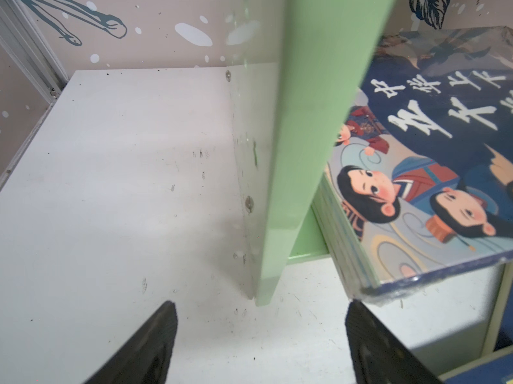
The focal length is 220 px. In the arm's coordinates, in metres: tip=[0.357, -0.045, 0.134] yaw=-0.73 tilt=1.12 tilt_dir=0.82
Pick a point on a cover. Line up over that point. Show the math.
Cover: at (447, 176)
Going straight down, the gripper lands at: (252, 337)
Error right in the picture ≈ 0.094 m
Error up in the picture ≈ 0.051 m
Picture right, in the arm's axes = (cos(yaw), sin(yaw)) = (cos(-0.73), sin(-0.73)) = (0.745, -0.667)
Picture up, in the arm's axes = (-sin(yaw), cos(yaw)) = (0.667, 0.745)
Move = error right × picture right + error up × picture up = 0.094 × (0.745, -0.667) + 0.051 × (0.667, 0.745) = (0.104, -0.025) m
Target = tip + move = (0.357, -0.045) + (0.104, -0.025) = (0.461, -0.070) m
Distance to move = √(0.104² + (-0.025)²) = 0.107 m
Lined up to begin with (within 0.02 m)? 0.107 ≥ 0.02, so no
